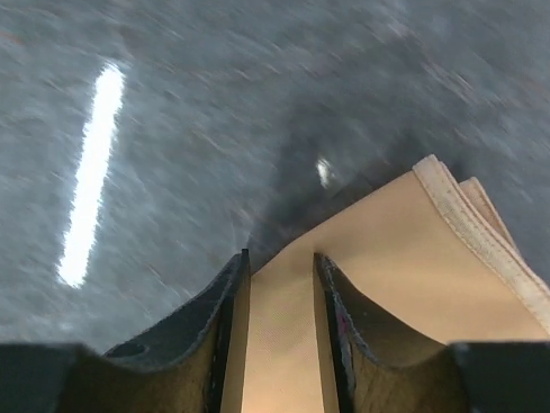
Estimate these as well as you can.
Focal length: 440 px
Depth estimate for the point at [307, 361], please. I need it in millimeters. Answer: Roughly 168 millimetres from the viewpoint.
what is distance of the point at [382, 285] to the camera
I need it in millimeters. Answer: Around 158 millimetres.
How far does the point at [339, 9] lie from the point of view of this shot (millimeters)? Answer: Maybe 139 millimetres.
